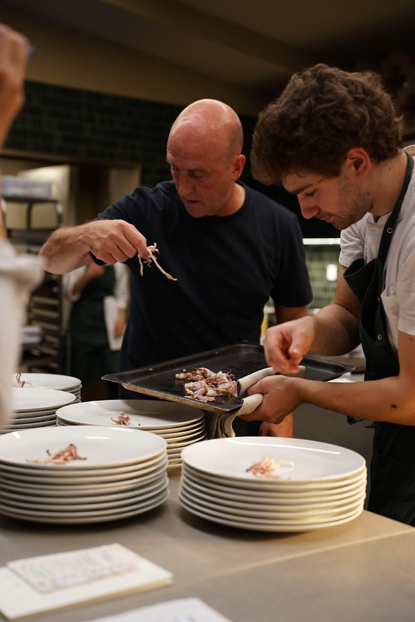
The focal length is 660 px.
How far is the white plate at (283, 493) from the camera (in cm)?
112.0
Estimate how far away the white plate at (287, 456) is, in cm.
130.9
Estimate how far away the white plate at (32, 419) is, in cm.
160.9
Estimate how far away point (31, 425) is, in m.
1.610
